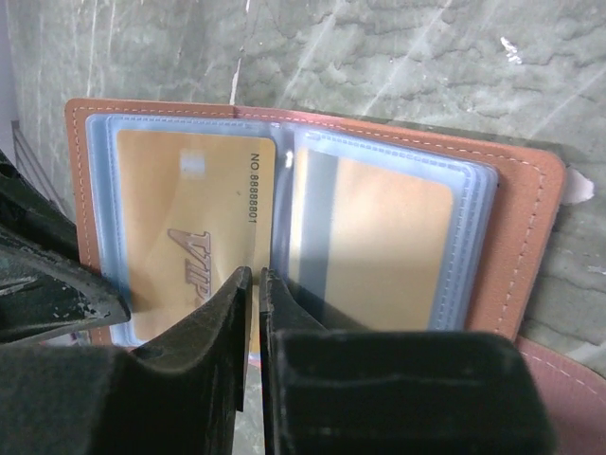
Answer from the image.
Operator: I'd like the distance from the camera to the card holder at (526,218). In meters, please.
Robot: About 0.090 m.
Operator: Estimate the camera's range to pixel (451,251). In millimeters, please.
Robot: About 99 mm.
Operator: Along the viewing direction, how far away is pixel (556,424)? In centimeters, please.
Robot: About 9.4 cm.
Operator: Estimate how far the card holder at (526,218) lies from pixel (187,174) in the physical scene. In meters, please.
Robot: About 0.099 m.
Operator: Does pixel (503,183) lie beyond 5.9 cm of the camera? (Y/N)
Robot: Y.
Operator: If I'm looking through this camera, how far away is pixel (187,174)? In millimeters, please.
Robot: About 135 mm.
